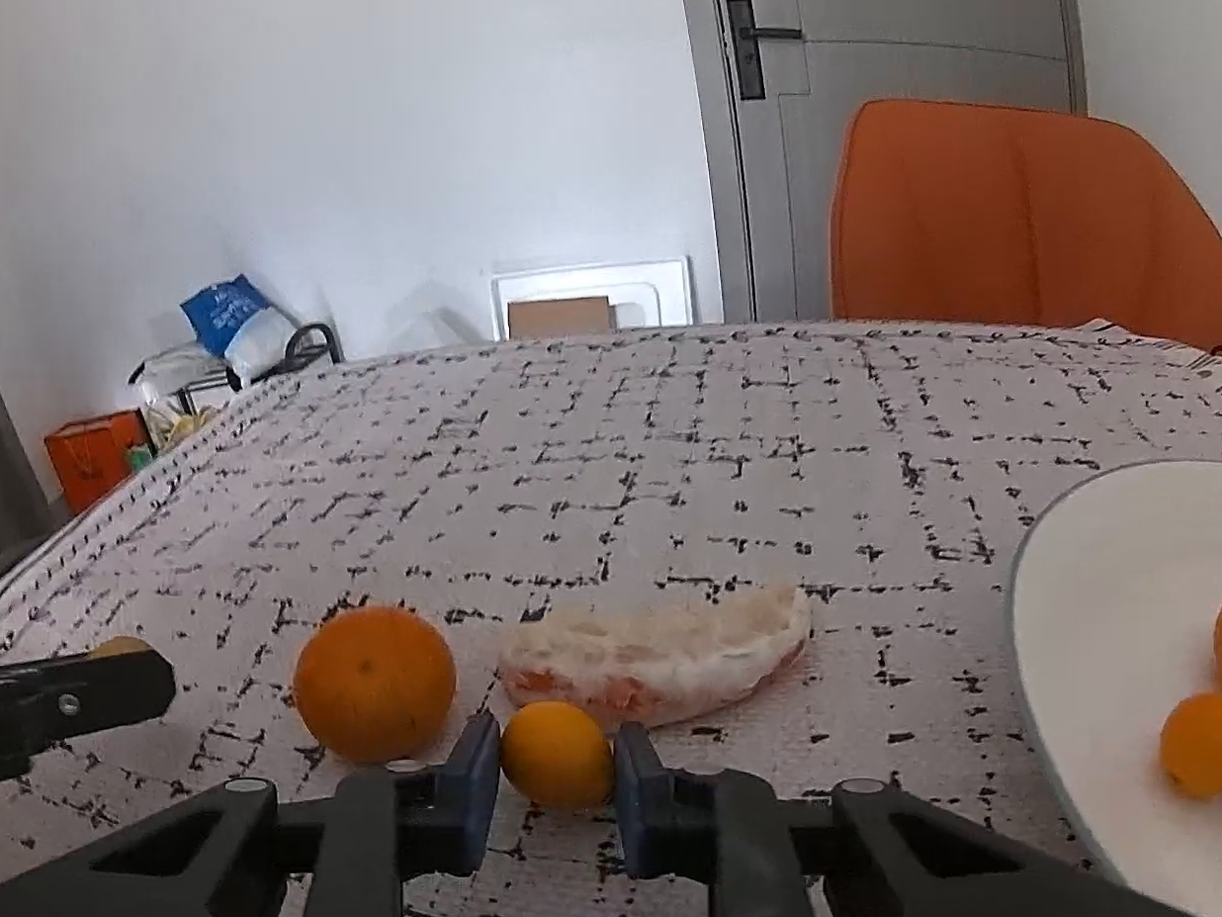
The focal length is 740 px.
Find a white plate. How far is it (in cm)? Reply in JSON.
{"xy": [1115, 580], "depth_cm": 15.9}
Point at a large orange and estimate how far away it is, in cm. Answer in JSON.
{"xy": [376, 684], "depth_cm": 17.4}
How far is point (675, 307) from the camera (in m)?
1.575
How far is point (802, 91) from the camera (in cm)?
124.8
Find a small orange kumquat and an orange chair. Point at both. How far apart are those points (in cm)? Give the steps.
Small orange kumquat: pixel (557, 755), depth ~ 12.3 cm
Orange chair: pixel (1026, 224), depth ~ 56.5 cm
Offset across the image ~ 58.3 cm
Depth offset = 56.5 - 12.3 = 44.2 cm
Distance = sqrt(offset across the image**2 + depth offset**2) = sqrt(58.3**2 + 44.2**2) = 73.2 cm
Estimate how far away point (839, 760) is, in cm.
16.2
